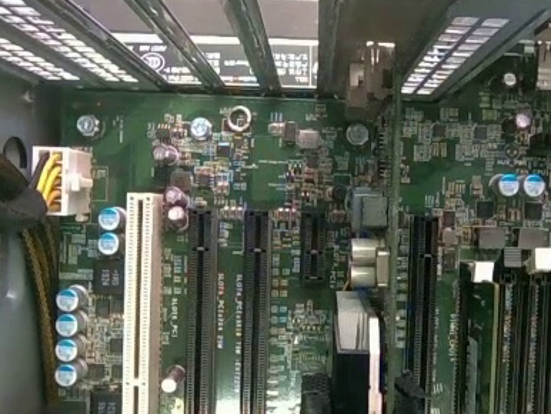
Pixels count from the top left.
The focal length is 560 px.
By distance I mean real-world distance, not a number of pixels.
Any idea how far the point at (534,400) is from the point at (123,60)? 18.8 centimeters
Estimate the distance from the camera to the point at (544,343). 20.3 centimeters
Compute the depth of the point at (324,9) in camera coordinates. 11.9 centimeters
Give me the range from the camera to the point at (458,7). 10.9 centimeters
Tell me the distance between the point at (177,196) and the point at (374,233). 8.3 centimeters
